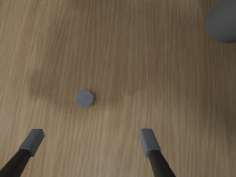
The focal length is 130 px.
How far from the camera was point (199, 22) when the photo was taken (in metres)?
0.169

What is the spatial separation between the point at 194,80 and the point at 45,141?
174 millimetres

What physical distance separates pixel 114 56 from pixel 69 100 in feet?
0.230

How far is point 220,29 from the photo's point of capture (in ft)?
0.503

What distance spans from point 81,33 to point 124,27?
52mm

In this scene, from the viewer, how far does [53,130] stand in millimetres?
126

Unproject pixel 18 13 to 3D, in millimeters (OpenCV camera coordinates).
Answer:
(-121, -91, 141)

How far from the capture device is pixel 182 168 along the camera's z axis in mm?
137

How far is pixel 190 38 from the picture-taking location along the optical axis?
0.537 ft

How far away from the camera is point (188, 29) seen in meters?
0.165

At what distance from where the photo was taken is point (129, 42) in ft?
0.503

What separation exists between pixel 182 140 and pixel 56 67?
156 millimetres

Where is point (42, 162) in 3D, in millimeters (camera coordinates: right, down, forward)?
(-76, 75, 119)

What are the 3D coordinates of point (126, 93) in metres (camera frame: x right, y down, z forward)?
(0.008, 0.005, 0.142)

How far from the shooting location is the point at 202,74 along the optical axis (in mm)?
158

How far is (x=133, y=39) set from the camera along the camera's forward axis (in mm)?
154
